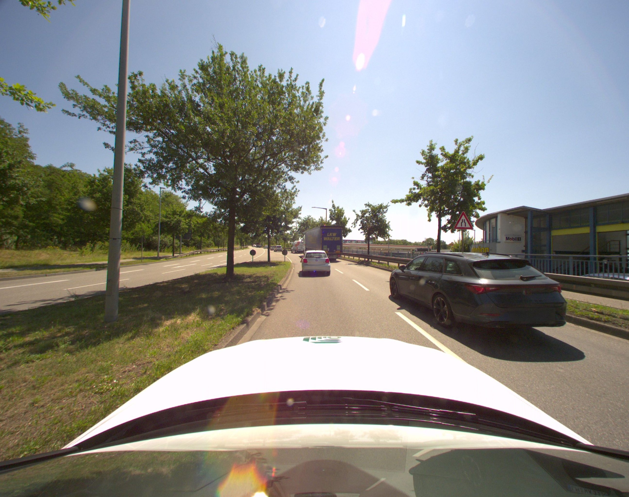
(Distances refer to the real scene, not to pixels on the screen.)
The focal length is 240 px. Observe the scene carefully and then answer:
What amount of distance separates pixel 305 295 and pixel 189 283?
5.23 metres

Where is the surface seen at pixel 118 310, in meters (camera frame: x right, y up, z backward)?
(-4.05, -1.27, -4.75)

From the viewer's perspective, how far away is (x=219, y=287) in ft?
28.6

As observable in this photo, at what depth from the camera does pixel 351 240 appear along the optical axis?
225 ft

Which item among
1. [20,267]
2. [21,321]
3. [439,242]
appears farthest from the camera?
[20,267]

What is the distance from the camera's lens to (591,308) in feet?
16.9

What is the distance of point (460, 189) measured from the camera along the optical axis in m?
11.3

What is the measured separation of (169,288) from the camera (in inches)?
331

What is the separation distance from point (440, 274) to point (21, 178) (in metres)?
22.0

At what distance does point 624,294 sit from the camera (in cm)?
443

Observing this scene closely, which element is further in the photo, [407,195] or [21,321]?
[407,195]

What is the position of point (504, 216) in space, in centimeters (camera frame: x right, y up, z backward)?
(1791, 288, -2270)

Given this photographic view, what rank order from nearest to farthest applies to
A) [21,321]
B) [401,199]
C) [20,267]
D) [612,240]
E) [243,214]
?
[21,321], [243,214], [401,199], [20,267], [612,240]

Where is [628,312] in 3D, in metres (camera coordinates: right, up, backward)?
(6.46, -1.35, -4.92)

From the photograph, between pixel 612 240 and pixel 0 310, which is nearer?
pixel 0 310

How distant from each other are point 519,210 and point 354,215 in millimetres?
15188

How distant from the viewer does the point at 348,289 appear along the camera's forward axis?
896 cm

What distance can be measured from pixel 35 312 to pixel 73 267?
18555mm

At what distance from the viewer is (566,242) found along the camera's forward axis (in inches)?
862

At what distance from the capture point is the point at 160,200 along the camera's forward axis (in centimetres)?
6673

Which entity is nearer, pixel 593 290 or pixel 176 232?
pixel 593 290

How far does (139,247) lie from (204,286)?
4075 centimetres

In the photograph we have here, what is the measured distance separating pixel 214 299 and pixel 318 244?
21.3 meters
